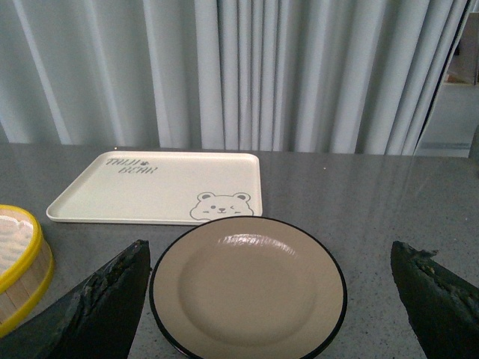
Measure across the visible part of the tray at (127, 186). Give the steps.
Physical span ≈ 37.9 cm
Opposite edges: (68, 186), (260, 189)
Span in pixels = sqrt((260 - 68)^2 + (189 - 186)^2) = 192 px
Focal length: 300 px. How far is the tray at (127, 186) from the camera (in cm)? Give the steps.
Depth = focal length * physical span / span in pixels = 300 * 37.9 / 192 = 59.2 cm
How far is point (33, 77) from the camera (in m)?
0.71
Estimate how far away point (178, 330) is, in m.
0.30
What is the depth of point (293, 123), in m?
0.74
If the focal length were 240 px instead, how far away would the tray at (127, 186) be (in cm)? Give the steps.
Depth = focal length * physical span / span in pixels = 240 * 37.9 / 192 = 47.4 cm
